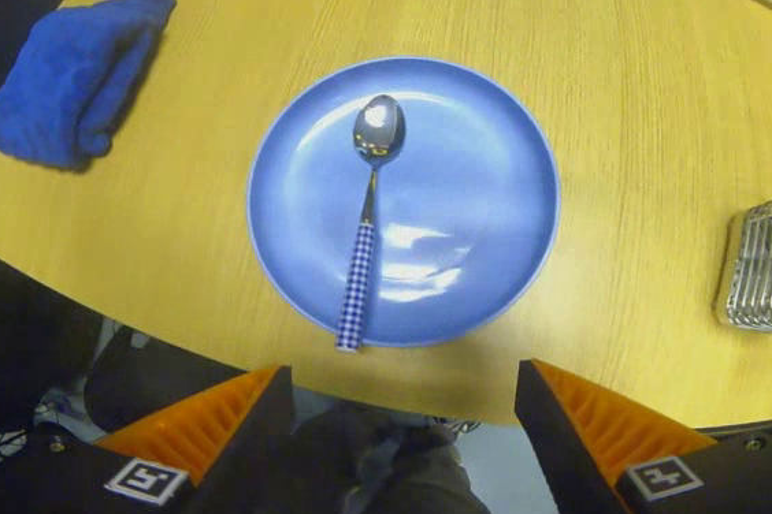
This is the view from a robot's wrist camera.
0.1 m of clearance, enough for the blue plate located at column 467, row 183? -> Nope.
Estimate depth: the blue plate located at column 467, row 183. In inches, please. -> Approximately 11.9 in.
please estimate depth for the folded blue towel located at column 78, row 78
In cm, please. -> Approximately 28.3 cm.
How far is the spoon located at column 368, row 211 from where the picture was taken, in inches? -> Approximately 11.7 in.
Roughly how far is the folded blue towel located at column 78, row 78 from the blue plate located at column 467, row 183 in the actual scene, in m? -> Approximately 0.330 m.
